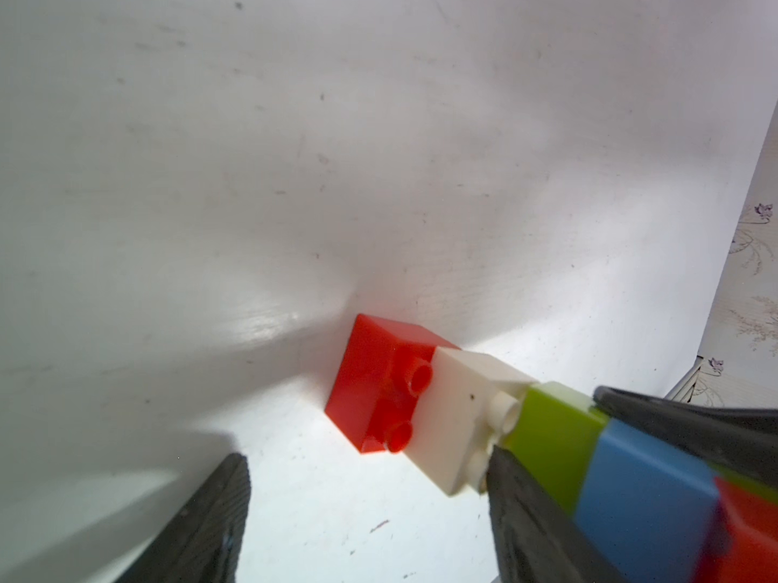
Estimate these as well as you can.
1. The lime-green brick at (553, 441) within 0.03 m of the fingers' ends?
no
